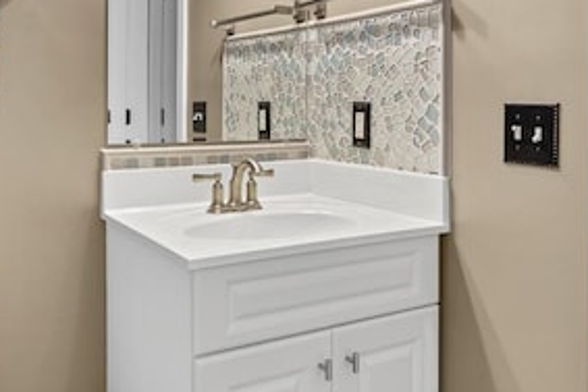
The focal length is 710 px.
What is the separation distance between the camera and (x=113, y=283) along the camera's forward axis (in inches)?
69.2

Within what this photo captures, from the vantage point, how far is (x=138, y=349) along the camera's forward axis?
160 centimetres

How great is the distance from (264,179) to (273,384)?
75cm

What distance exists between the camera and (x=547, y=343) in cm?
140

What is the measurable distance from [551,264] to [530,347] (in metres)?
0.18

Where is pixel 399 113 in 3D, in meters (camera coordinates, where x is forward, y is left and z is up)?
(1.72, -0.25, 0.20)

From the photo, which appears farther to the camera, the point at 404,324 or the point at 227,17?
the point at 227,17

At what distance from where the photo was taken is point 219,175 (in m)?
1.90

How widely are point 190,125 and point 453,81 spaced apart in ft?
2.41

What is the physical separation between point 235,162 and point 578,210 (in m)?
0.95

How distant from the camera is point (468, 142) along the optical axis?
5.06ft

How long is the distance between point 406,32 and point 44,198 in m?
0.96

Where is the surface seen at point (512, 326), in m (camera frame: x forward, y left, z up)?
(1.48, -0.44, -0.26)

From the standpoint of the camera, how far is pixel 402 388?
1.57m

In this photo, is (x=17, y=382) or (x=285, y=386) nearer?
(x=285, y=386)

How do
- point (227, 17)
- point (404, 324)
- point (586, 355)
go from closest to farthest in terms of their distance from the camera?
point (586, 355), point (404, 324), point (227, 17)

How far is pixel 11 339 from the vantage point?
1.74 m

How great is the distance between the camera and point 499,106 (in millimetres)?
1456

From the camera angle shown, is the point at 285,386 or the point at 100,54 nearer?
the point at 285,386

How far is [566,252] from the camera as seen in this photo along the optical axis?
1.35m

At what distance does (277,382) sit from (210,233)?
1.51 feet

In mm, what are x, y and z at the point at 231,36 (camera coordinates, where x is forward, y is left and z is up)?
(1992, 178, 456)

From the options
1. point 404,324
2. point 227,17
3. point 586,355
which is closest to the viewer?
point 586,355
